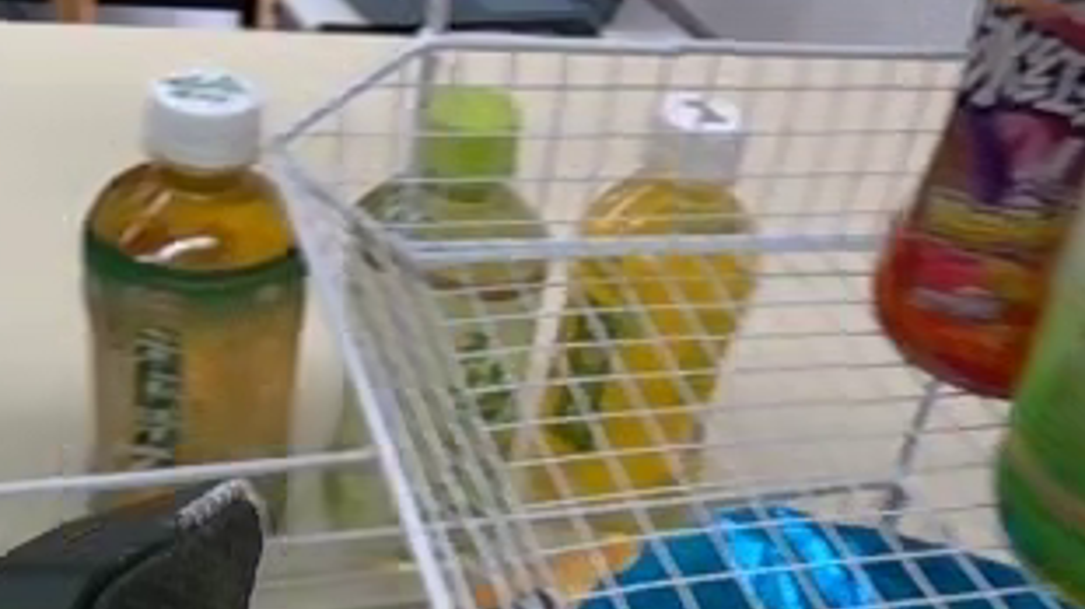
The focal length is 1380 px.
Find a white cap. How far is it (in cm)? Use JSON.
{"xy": [208, 110], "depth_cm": 34.5}
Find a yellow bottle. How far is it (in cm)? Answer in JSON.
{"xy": [649, 320], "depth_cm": 40.3}
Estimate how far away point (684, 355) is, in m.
0.415
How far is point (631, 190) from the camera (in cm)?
40.5
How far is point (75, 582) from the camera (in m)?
0.074
